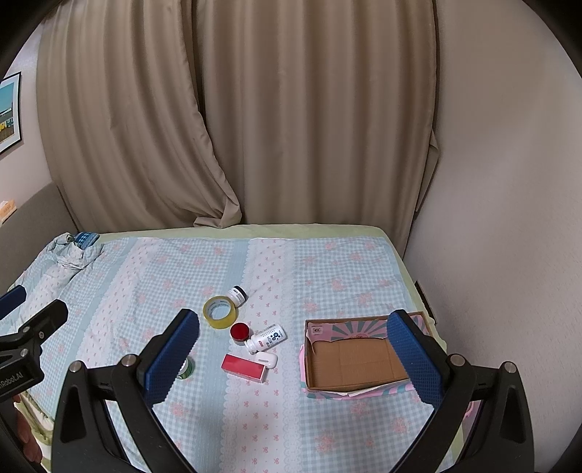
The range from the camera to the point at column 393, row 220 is 1061 mm.
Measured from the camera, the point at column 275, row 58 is 562 mm away.
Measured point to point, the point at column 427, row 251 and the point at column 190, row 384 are 1053 mm apart.
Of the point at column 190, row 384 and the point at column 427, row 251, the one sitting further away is the point at column 427, row 251.
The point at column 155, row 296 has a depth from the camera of 660 mm.
